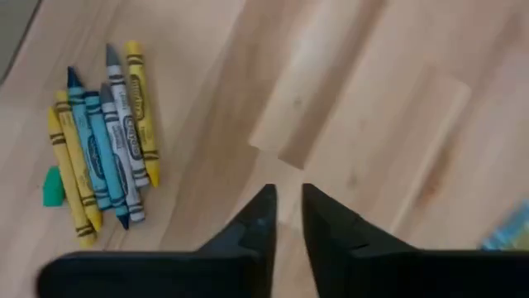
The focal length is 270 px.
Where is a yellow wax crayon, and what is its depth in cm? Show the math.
Location: (85, 231)
Edge pixels: (48, 115), (89, 245)
Size in pixels = √((89 − 48)² + (245 − 115)²) = 136 px
Real size ≈ 8.6 cm
Depth = focal length × real size / size in pixels = 270 × 8.6 / 136 = 17.1 cm
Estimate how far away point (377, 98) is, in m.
0.19
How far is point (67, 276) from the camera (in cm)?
3.5
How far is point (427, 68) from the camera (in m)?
0.19
